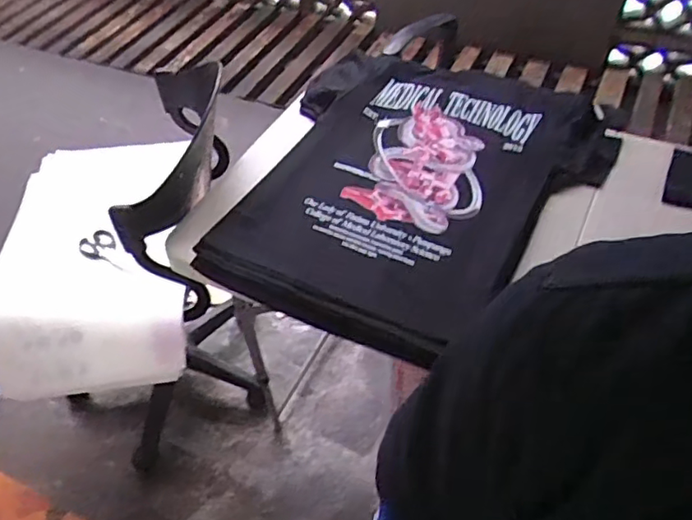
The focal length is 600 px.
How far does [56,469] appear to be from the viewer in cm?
160.3

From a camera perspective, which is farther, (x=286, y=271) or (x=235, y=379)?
(x=235, y=379)

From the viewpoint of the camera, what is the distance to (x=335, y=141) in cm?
115.1

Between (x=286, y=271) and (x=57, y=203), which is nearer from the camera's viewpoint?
(x=286, y=271)

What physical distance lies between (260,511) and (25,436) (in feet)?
2.520

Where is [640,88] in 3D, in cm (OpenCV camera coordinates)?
(125.3, -72.9, 255.5)

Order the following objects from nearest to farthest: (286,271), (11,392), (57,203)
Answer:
(286,271) < (11,392) < (57,203)

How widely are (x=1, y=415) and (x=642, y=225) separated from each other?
176.0cm

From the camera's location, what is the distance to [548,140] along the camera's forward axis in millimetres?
1086

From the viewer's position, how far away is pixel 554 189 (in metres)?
1.033

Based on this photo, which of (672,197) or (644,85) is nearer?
(672,197)

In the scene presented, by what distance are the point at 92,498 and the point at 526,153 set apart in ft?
4.377

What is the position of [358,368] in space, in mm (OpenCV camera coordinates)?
(37, 313, 1741)

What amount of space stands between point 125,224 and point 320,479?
84.5cm

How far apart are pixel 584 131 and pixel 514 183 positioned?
7.48 inches

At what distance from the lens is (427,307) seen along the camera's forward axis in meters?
0.864

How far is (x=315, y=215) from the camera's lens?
1.028 meters

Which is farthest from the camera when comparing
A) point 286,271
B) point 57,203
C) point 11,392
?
point 57,203

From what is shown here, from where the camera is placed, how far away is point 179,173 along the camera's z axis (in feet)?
3.252

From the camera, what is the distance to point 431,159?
1104 millimetres

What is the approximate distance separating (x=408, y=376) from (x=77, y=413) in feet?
3.795

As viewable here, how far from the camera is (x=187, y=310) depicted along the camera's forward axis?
1189mm

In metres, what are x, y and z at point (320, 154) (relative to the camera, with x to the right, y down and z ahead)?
(-0.048, -0.197, 1.121)
